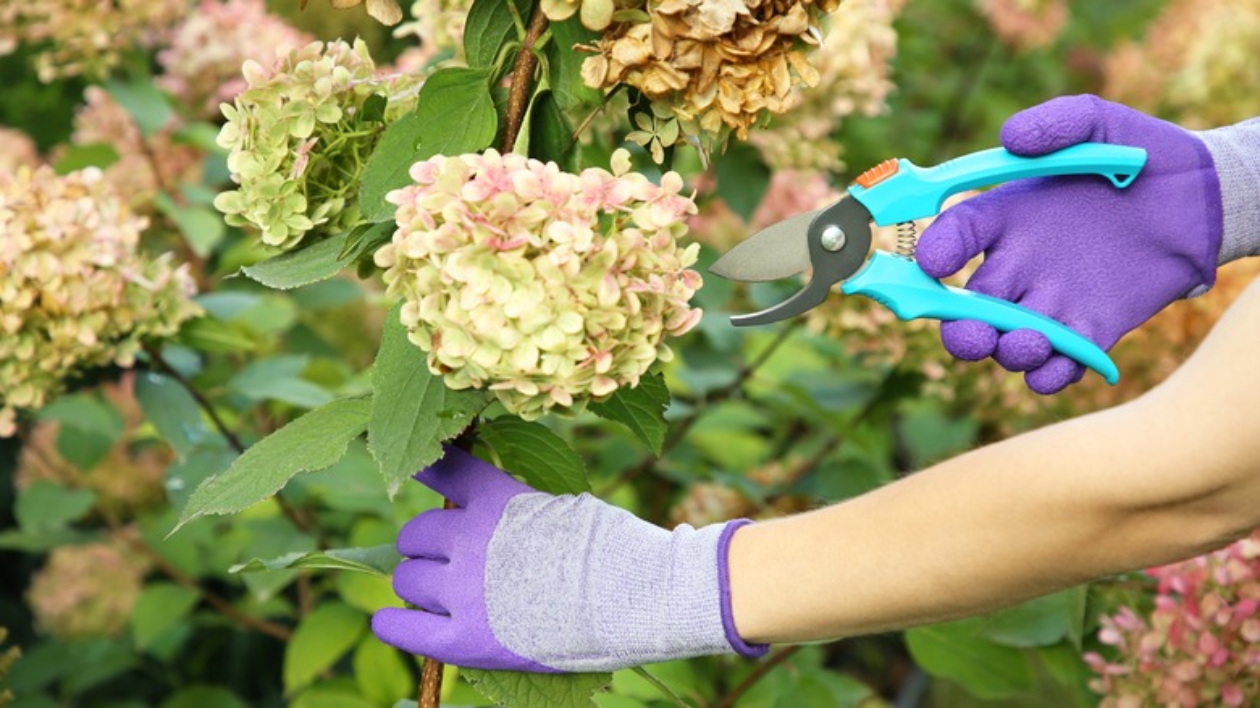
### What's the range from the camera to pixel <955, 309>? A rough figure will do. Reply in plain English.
103 centimeters from the camera.

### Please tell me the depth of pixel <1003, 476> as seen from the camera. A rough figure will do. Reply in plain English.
88 centimeters, roughly.

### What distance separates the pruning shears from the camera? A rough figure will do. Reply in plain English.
It's roughly 102 centimeters from the lens.

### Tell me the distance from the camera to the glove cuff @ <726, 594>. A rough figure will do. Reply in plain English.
Approximately 94 centimeters.

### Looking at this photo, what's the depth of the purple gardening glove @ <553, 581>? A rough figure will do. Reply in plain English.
It's 98 centimeters away.

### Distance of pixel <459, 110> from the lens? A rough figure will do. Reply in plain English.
Looks like 100 centimeters.

